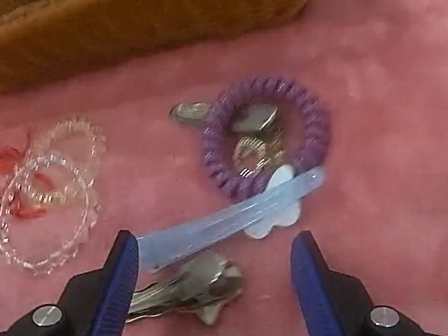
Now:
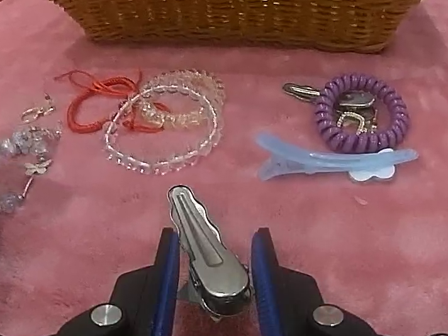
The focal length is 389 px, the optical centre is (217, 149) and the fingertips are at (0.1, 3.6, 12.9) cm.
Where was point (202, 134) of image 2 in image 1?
[78, 215]
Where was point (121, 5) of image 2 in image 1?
out of view
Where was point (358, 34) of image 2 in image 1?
[259, 6]
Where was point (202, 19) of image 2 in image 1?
[78, 45]
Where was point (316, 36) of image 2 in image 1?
[209, 24]
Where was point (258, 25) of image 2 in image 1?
[141, 31]
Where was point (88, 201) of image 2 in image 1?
out of view
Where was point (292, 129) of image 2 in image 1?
[180, 176]
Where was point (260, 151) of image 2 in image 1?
[139, 224]
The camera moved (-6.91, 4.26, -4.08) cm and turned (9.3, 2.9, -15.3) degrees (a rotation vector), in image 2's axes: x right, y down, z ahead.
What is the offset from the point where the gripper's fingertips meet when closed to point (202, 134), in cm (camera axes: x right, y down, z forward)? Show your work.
Same point in image 1: (78, 215)
Lens distortion: small
Corrected for the turn = (78, 215) rotated by (-9.3, -2.9, 15.3) degrees = (28, 239)
Parallax in x = 28 - 202 = -174 px
Pixels from centre = 28 - 217 = -189 px
Depth = (focal length × move right - pixels from centre × move ahead) / parallax = (389 × (-6.91) - (-189) × (-4.08)) / (-174) = (-2687.99 - 771.12) / (-174) = -3459.11 / (-174) = 19.9 cm
Right of the camera = (x - centre x) × depth / focal length = (202 - 217) × 19.9 / 389 = -0.8 cm
Down from the camera = (y - centre y) × depth / focal length = (134 - 149) × 19.9 / 389 = -0.8 cm
Offset = (right, down, depth) - fingertips = (-0.8, -0.8, 19.9) - (0.1, 3.6, 12.9) = (-0.9, -4.4, 7.0) cm
Would closing now pinch that exact spot? no
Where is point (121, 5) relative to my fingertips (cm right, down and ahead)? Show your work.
Same point in image 1: out of view, so can't triangulate
Estimated depth ≈ 25.7 cm
Right of the camera ≈ -6.8 cm
Down from the camera ≈ -10.2 cm
Offset = (right, down, depth) - fingertips = (-6.8, -10.2, 25.7) - (0.1, 3.6, 12.9) = (-6.9, -13.8, 12.8) cm
Would closing now pinch that exact spot? no
